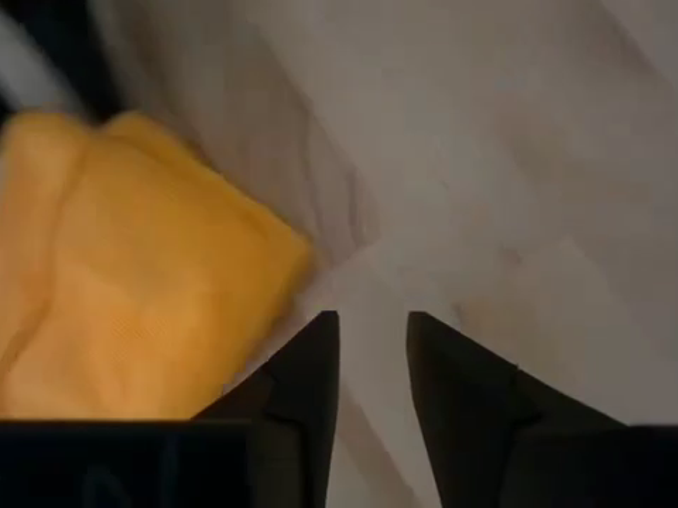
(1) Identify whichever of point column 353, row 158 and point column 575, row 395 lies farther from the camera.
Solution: Point column 353, row 158 is more distant.
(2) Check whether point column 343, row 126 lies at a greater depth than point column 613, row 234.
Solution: yes
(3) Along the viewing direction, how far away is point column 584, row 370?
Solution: Depth: 146 millimetres.
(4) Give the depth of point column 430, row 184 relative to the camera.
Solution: Roughly 162 millimetres from the viewpoint.
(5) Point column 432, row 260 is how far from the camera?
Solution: 162 millimetres.
